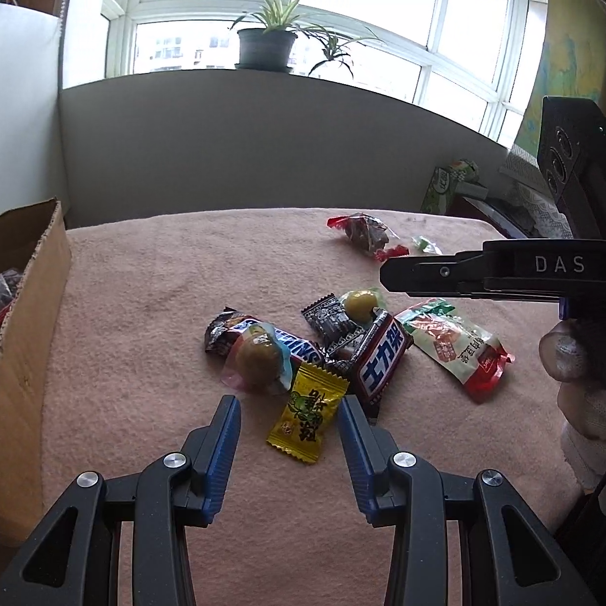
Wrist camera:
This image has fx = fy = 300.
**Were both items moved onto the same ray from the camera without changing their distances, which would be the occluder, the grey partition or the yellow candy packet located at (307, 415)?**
the yellow candy packet

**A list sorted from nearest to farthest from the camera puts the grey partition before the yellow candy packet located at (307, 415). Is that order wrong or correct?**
wrong

